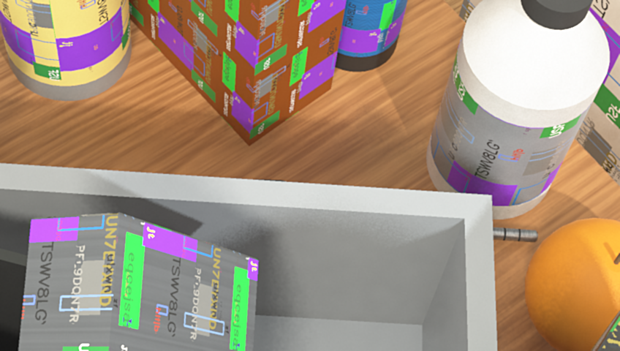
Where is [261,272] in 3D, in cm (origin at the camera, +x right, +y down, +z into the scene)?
(-2.2, 4.4, 60.8)

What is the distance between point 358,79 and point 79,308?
0.321 metres

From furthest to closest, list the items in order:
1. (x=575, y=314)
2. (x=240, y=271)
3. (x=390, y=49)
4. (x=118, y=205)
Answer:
(x=390, y=49)
(x=575, y=314)
(x=118, y=205)
(x=240, y=271)

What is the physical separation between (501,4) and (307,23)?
0.096 meters

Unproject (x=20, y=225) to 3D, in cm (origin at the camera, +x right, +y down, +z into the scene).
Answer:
(-12.4, 2.1, 57.3)

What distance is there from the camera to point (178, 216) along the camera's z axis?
1.839 ft

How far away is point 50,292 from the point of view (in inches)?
17.44

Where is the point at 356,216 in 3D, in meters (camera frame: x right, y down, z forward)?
(0.019, 0.017, 0.555)

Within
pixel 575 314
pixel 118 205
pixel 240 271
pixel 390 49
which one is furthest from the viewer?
pixel 390 49

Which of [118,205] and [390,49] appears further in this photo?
[390,49]

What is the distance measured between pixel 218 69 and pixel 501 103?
0.497 ft

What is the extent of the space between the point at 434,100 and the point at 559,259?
138 mm

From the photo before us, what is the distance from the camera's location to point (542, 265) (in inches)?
24.67

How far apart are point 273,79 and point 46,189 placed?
0.153m

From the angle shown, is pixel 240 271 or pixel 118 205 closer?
pixel 240 271

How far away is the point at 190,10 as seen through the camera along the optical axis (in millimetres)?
656

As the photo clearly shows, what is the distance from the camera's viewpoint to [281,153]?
699 mm

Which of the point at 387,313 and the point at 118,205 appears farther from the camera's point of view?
the point at 387,313

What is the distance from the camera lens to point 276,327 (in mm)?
650

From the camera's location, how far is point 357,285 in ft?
2.024

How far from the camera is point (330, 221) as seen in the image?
56.1cm

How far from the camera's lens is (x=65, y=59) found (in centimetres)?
67.0

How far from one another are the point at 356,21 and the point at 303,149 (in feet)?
0.238
